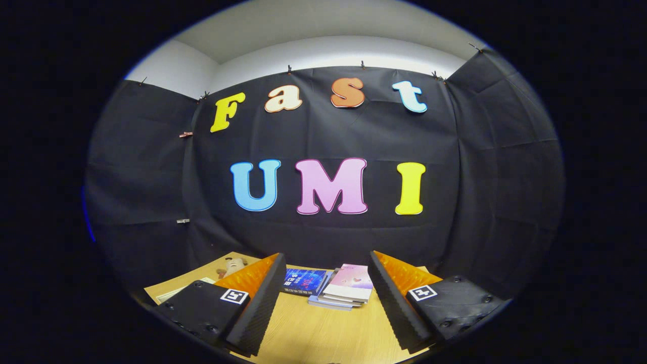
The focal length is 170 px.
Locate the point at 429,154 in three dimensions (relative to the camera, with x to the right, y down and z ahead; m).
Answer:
(0.575, -0.221, 0.795)

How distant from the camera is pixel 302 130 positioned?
88.0 centimetres

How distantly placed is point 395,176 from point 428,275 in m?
0.80

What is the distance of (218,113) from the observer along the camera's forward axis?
38.34 inches

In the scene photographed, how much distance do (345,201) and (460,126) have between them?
0.94m

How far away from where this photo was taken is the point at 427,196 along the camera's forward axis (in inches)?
31.39

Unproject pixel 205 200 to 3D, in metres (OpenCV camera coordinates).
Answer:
(-0.908, 0.101, 0.985)

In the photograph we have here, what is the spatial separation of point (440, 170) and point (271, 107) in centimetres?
112.4

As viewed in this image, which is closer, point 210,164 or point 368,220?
point 368,220

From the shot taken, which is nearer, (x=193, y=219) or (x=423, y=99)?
(x=423, y=99)

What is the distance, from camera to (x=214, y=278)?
56.5 centimetres

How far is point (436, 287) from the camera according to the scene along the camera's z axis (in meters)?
0.06

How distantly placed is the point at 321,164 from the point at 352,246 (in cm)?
52.9

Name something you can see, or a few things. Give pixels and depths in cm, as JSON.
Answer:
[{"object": "small plush toy", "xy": [231, 265], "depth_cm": 64.0}]

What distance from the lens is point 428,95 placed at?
78.5cm

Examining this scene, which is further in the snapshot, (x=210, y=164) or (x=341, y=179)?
(x=210, y=164)

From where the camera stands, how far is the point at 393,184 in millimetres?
821

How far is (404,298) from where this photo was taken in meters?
0.06
